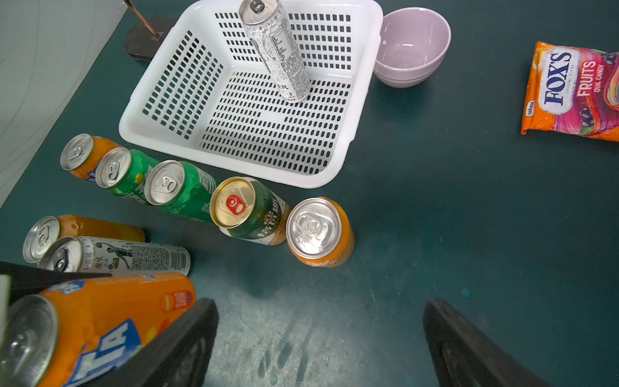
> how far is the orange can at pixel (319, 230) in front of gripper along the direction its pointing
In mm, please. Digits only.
107
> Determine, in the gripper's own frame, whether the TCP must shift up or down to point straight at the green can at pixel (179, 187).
down
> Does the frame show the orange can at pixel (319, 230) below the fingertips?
no
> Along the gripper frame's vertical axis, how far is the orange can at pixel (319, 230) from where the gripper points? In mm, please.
37 down
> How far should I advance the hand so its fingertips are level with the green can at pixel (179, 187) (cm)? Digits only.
17.0
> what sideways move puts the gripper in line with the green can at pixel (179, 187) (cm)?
16.5 to the left
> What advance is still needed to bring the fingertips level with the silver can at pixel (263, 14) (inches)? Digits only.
10.6
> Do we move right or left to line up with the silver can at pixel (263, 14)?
left
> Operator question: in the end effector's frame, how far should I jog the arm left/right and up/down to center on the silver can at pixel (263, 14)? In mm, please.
68 to the left and 149 up
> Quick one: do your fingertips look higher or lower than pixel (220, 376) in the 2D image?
higher
